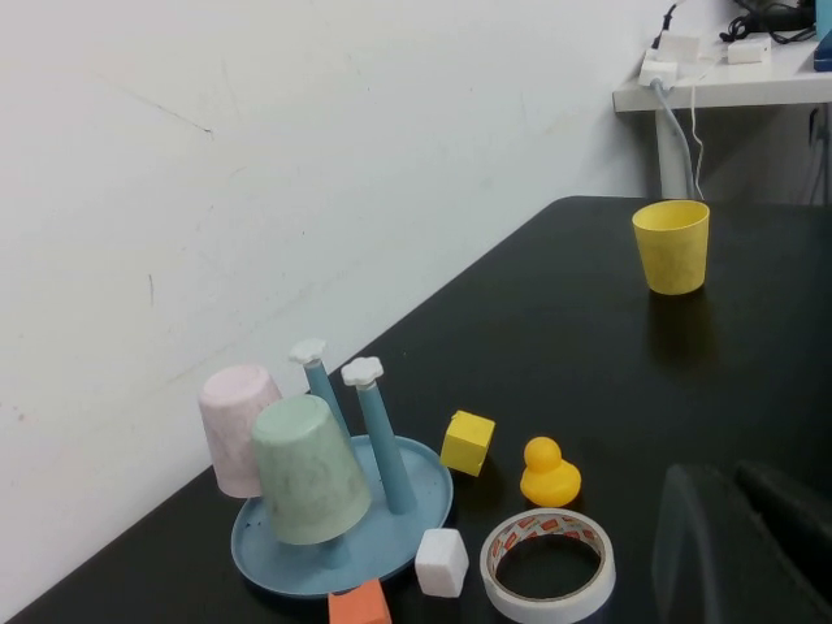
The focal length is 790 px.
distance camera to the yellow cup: 90 centimetres
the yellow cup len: 11 centimetres
